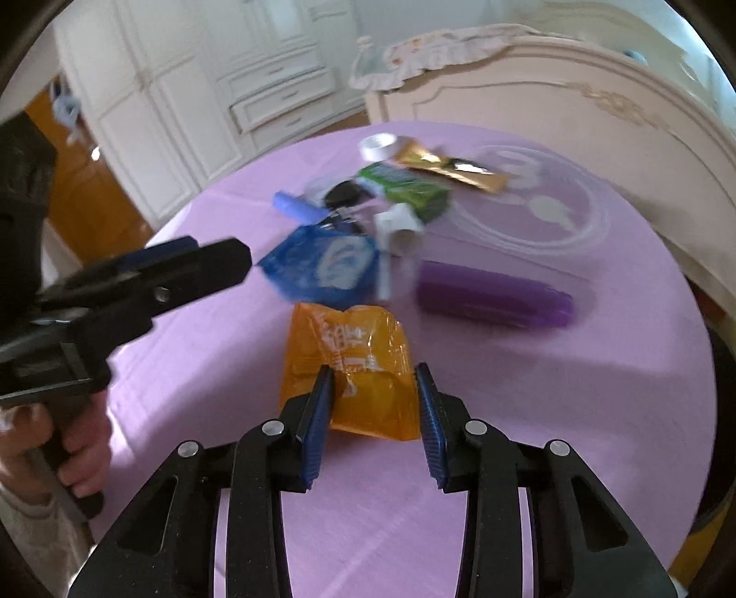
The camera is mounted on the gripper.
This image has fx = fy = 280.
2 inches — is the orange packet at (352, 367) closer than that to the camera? no
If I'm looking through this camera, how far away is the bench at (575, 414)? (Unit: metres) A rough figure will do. 0.10 metres
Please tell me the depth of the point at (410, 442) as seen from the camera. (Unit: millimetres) 113 millimetres
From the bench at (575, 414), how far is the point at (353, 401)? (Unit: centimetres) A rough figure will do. 10 centimetres
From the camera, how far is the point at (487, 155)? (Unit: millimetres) 232 millimetres
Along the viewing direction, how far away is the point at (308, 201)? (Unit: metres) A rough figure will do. 0.24 metres
